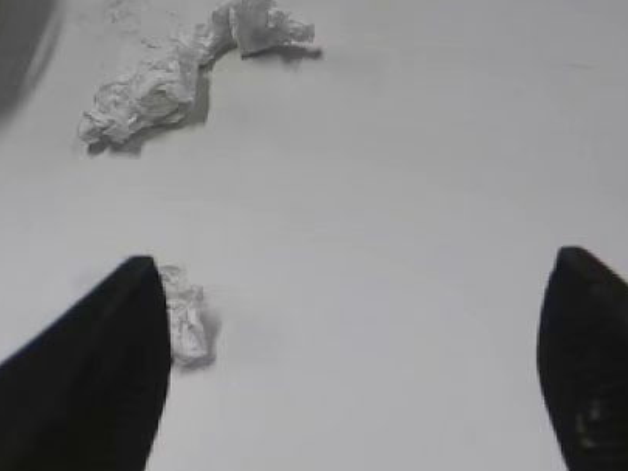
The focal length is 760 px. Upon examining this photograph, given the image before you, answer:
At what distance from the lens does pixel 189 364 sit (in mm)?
312

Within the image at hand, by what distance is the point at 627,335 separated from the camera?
91 millimetres

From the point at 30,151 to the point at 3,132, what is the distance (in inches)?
0.77

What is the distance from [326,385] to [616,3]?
314 mm

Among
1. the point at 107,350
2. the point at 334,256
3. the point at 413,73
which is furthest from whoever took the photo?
the point at 413,73

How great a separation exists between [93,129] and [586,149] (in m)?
0.247

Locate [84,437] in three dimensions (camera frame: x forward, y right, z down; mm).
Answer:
(91, -26, 22)

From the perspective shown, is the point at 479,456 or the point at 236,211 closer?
the point at 479,456

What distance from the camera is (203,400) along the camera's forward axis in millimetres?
303

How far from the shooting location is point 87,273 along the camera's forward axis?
13.22 inches

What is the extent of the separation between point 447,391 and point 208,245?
0.398 feet

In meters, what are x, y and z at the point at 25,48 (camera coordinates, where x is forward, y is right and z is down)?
(0.419, -0.156, -0.102)

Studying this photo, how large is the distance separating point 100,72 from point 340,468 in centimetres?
24.4

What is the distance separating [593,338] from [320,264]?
24.3 cm

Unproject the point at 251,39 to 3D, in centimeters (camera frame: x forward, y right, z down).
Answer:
(40.7, -3.4, -10.6)

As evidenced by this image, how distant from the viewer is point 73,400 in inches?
3.46

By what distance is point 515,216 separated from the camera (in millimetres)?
358

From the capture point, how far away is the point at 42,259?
34.0 centimetres

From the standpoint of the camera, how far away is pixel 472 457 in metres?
0.291

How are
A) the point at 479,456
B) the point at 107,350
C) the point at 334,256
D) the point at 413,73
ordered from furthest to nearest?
the point at 413,73 → the point at 334,256 → the point at 479,456 → the point at 107,350

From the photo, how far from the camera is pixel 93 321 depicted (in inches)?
3.90

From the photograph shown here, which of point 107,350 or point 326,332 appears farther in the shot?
point 326,332

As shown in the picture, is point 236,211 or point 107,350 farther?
point 236,211
